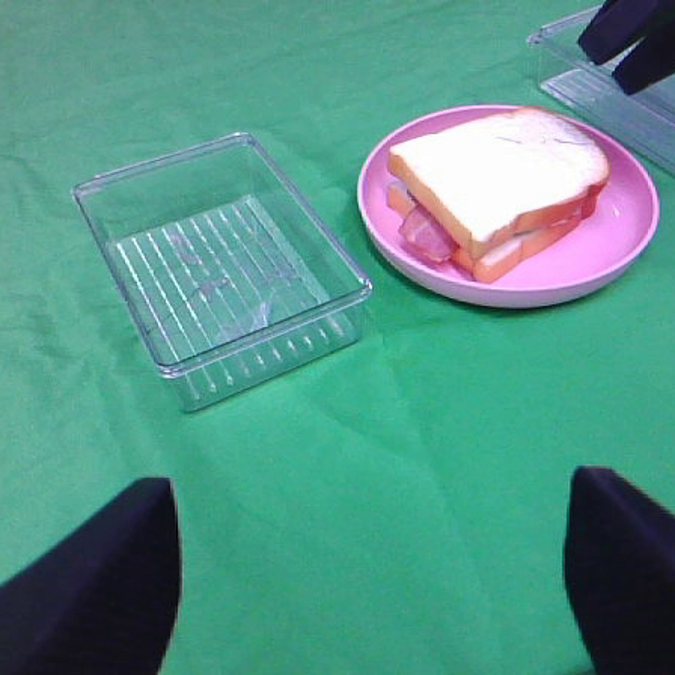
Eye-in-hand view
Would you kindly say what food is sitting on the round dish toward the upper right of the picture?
It is a sandwich made with sliced white bread.
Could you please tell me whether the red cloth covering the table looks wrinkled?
The cloth does have some wrinkles, but it is green rather than red.
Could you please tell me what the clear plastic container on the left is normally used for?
It is normally used for holding or storing items.
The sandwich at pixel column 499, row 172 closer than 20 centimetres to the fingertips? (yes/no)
no
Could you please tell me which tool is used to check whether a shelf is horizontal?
A spirit level.
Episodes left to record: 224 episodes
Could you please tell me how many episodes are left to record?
There are 224 episodes left to record.
